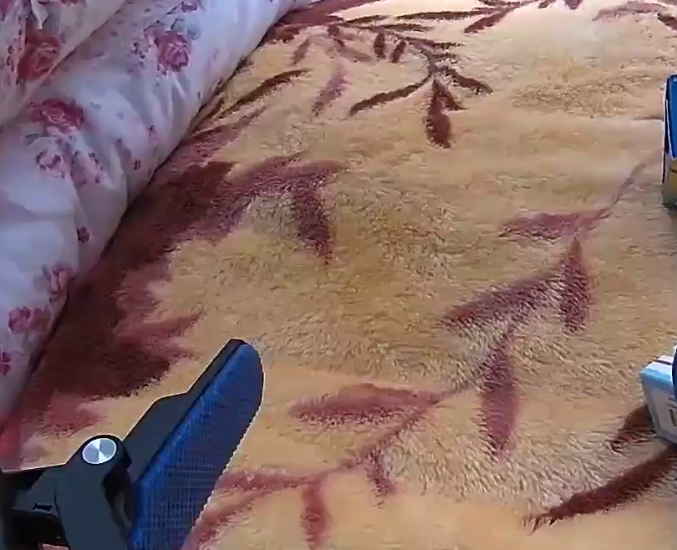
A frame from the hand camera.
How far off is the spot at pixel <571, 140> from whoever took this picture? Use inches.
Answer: About 10.5in.
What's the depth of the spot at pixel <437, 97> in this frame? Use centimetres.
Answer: About 32.6cm.
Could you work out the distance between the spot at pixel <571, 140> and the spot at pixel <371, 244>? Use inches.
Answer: About 5.1in.
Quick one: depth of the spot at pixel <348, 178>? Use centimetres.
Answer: About 28.3cm.
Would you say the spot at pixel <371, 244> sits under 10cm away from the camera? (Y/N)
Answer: N.
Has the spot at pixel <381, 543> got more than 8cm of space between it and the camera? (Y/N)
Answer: Y.
